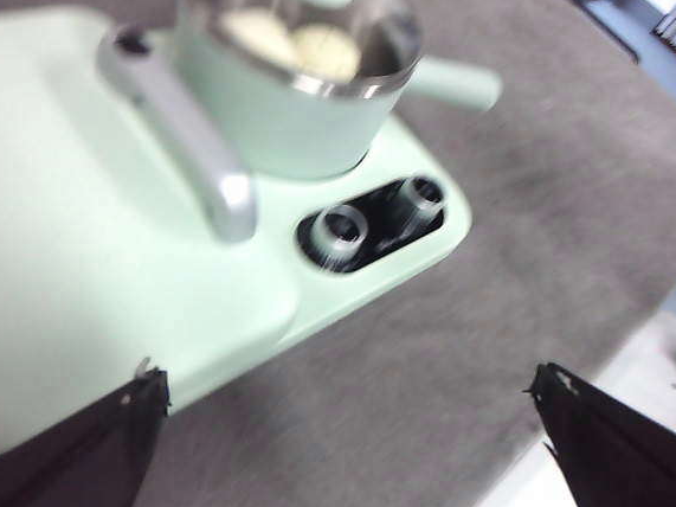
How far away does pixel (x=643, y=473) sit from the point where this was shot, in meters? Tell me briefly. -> The depth is 0.082 metres.
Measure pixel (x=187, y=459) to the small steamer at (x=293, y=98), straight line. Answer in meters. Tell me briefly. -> Roughly 0.213 metres.
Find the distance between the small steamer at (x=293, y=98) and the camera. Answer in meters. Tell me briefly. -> 0.308 metres, roughly.
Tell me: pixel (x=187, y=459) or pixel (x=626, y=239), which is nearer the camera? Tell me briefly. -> Pixel (x=187, y=459) is the nearer one.
